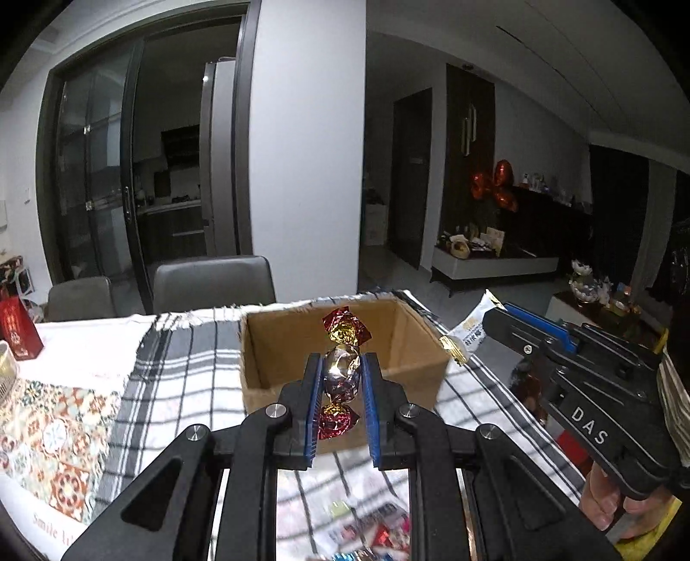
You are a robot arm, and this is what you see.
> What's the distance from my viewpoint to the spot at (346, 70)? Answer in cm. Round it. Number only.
102
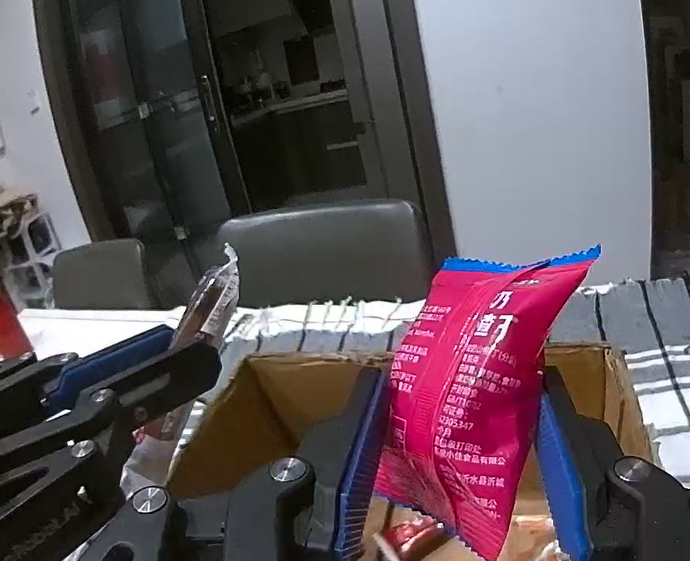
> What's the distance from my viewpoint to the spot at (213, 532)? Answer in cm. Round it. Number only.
7
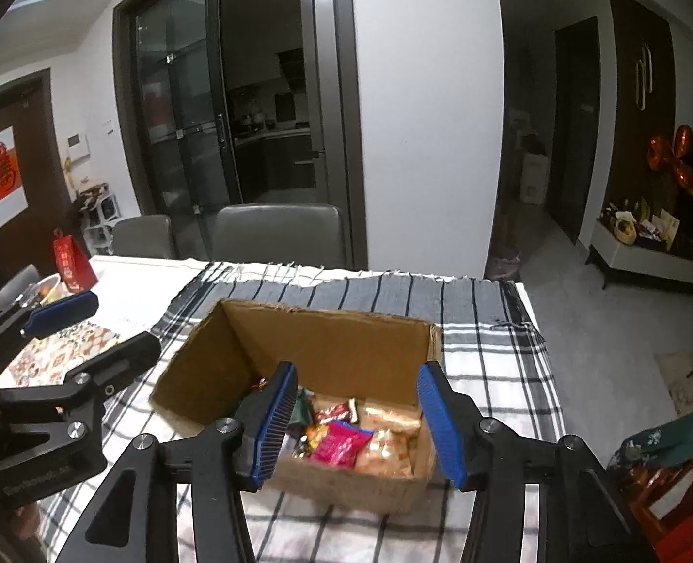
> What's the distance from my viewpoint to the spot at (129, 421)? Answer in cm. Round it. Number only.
33
